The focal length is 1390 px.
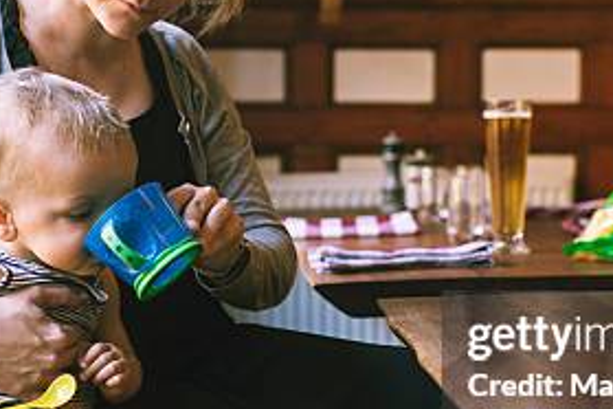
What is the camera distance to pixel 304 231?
7.95 ft

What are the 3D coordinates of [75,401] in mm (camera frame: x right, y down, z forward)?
(-221, 188, 1331)

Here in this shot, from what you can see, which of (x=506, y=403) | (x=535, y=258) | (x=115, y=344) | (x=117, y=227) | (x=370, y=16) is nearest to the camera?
(x=506, y=403)

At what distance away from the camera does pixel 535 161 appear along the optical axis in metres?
4.76

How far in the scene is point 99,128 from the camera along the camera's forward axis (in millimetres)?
1351

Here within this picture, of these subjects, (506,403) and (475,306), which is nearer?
(506,403)

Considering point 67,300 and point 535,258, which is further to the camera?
point 535,258

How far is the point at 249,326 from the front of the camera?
1.70 metres

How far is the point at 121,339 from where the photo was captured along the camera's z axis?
4.78 ft

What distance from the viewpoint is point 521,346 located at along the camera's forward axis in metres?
1.17

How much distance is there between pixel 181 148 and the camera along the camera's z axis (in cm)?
170

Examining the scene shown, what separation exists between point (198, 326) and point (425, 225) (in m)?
1.02

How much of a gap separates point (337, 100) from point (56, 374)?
11.3ft

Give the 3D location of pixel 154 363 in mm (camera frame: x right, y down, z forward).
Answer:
(-176, 185, 1611)

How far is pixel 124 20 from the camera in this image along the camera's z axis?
1.55 metres

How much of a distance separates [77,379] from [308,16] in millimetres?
3417

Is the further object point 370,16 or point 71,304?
point 370,16

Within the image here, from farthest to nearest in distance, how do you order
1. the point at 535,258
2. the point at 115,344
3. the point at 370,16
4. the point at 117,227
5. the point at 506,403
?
the point at 370,16 > the point at 535,258 > the point at 115,344 > the point at 117,227 > the point at 506,403

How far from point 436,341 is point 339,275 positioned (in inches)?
23.1

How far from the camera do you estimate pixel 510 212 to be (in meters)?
2.06

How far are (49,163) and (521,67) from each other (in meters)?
3.60

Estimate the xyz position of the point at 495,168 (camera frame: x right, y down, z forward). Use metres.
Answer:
(0.29, -0.05, 2.10)

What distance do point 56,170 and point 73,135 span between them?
0.04m
